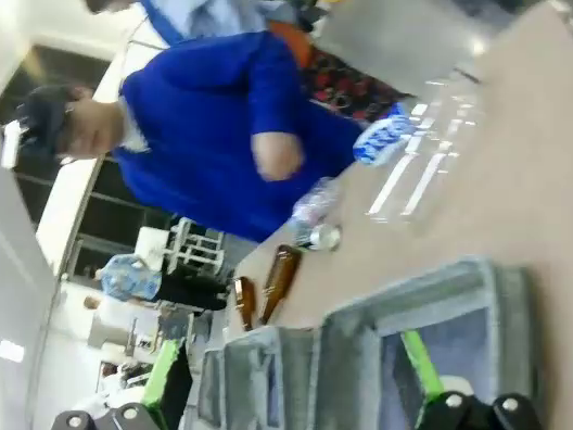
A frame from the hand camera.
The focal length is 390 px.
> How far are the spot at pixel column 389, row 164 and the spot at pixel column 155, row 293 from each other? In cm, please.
458.4 cm.
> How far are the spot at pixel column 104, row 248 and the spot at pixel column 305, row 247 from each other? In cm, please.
534.0 cm.
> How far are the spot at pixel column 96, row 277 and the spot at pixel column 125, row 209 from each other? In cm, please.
112.4 cm.
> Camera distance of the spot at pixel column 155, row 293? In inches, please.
184.8 in.
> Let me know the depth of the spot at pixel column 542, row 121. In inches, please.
13.7 in.
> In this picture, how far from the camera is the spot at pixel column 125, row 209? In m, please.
5.463 m.
